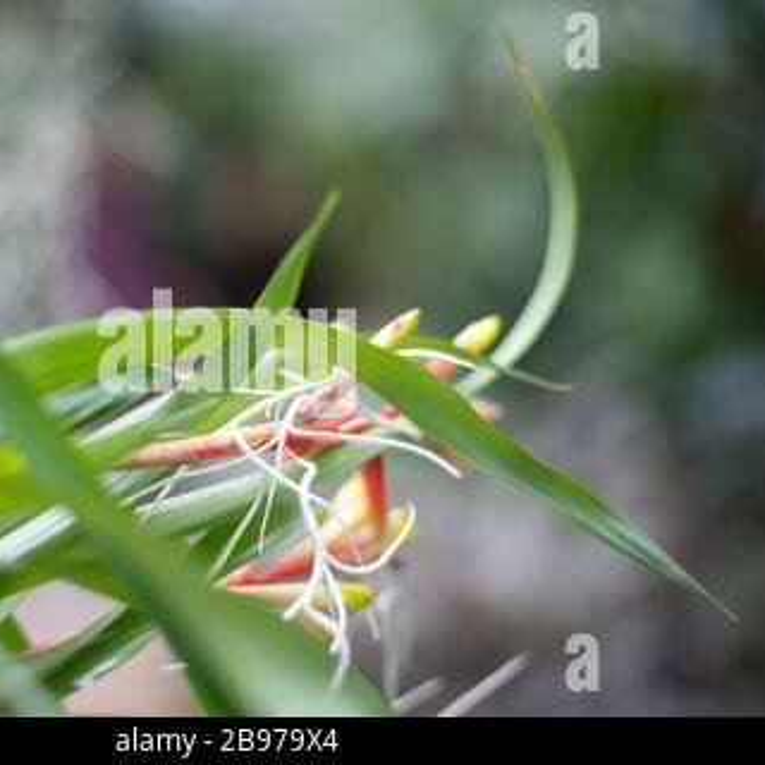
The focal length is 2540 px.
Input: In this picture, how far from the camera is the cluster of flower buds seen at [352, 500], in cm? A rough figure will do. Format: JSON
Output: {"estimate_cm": 51}
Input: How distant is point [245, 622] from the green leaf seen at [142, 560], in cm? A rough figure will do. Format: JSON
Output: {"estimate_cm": 2}
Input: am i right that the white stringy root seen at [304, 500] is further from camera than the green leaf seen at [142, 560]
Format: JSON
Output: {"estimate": true}
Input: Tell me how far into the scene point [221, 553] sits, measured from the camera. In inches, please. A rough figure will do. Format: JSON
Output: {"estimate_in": 18}
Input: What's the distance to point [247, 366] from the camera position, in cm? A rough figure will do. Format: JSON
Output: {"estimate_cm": 46}
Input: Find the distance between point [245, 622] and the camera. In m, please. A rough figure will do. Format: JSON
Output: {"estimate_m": 0.38}
